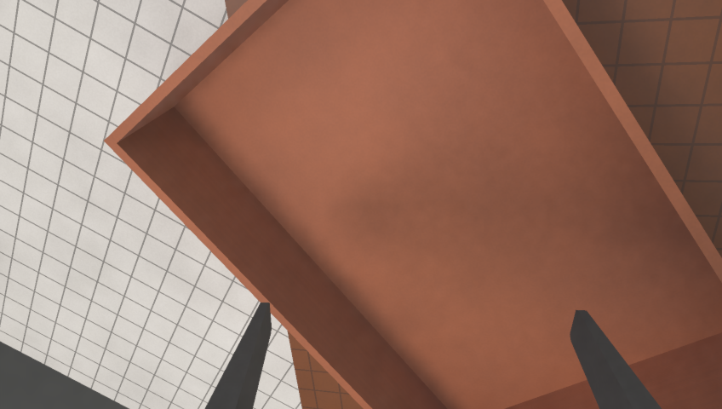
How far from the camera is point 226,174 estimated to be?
227mm

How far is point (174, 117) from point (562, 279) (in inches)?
6.82

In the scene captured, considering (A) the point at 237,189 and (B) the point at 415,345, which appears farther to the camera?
(B) the point at 415,345

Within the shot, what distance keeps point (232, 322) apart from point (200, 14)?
0.15m

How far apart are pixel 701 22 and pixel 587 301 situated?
0.373 feet

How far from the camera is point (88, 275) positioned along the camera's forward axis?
11.27 inches

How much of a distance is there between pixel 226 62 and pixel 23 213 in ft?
0.49

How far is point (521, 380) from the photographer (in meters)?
0.25

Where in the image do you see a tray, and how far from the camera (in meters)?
(436, 200), 0.218 meters

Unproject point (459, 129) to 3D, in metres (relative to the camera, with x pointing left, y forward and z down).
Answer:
(-0.037, 0.201, -0.028)

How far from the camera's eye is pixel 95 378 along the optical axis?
329 millimetres

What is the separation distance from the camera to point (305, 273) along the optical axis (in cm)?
23.6

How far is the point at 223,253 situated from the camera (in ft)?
0.66

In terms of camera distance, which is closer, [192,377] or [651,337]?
[651,337]

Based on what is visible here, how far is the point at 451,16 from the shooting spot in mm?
183

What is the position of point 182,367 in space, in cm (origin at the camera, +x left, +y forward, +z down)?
(10.2, 30.7, 9.3)

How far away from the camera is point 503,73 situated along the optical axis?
0.618 ft
